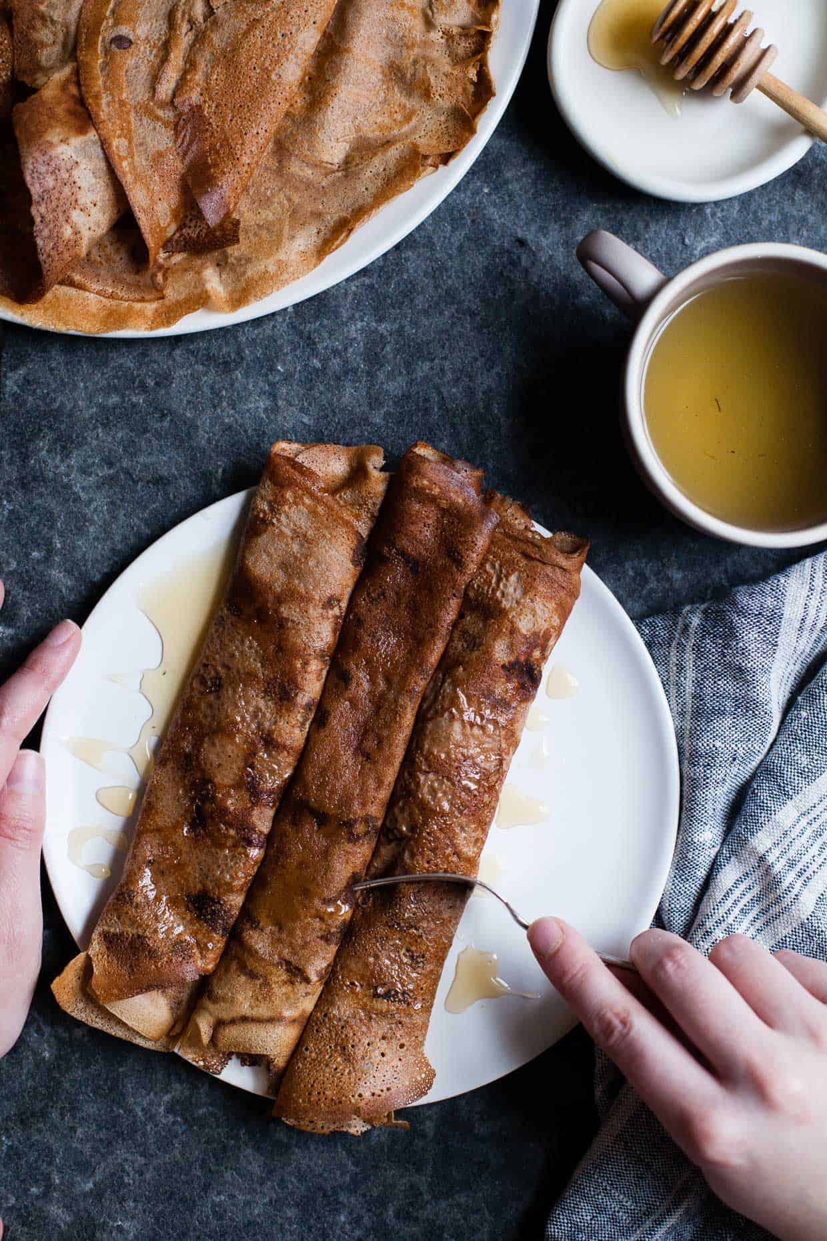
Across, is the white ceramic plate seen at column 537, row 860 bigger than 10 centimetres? Yes
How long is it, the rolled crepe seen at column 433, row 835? 19.7 centimetres
